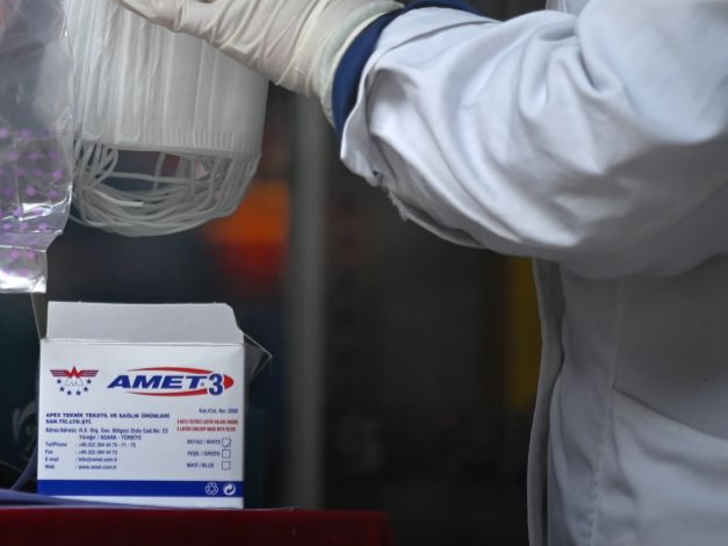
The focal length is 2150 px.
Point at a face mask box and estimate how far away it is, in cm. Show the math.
Location: (143, 403)
Edge pixels: (40, 392), (244, 416)
Size in the image = √((244 − 40)² + (416 − 392)²) = 205 px
Physical size ≈ 9.3 cm
Distance = focal length × physical size / size in the image = 2150 × 9.3 / 205 = 97.5 cm
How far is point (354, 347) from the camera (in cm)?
117.6
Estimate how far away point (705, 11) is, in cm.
86.1
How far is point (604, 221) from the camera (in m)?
0.888
